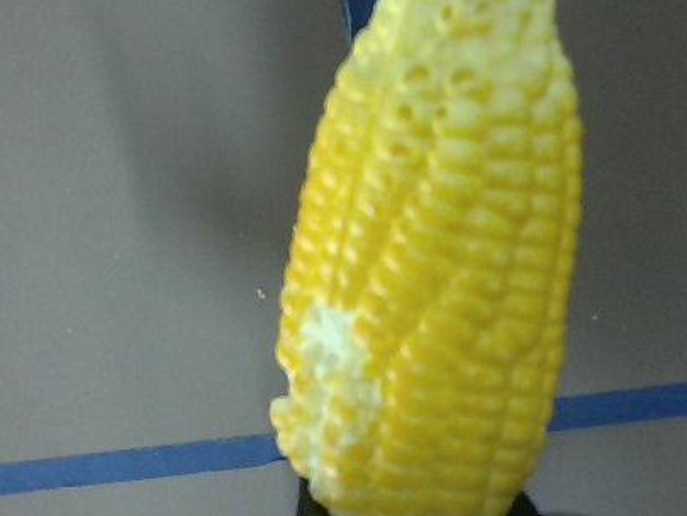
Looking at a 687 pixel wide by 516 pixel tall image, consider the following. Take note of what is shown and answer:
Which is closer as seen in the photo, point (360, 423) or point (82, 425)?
point (360, 423)

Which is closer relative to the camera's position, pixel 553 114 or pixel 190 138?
pixel 553 114

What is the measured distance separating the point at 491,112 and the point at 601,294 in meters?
0.133

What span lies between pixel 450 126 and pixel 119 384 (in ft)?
0.549

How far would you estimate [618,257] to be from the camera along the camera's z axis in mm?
223

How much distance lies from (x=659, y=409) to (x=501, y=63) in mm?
163

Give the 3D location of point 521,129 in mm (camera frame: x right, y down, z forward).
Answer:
(25, -18, 109)

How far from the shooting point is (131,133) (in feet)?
0.716

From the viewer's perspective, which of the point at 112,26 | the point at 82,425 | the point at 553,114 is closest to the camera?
the point at 553,114

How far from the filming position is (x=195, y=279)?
231 mm

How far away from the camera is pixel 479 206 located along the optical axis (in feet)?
0.361

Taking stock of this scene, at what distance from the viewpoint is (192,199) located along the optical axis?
0.224 m

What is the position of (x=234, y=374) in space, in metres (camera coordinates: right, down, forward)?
(-0.033, 0.035, 0.239)

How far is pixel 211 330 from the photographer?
23.6cm

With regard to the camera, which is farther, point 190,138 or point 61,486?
point 61,486

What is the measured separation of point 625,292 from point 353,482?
13.3 centimetres

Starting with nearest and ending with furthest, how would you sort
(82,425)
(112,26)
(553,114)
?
(553,114) → (112,26) → (82,425)

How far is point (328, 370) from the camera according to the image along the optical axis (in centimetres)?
12.0

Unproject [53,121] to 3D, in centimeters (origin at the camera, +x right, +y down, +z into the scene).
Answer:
(-8.1, -3.8, 21.8)

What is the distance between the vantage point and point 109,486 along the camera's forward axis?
9.90 inches

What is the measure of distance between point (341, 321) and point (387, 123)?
0.030m

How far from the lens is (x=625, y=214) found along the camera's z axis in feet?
0.717

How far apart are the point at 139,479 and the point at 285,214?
0.317 ft
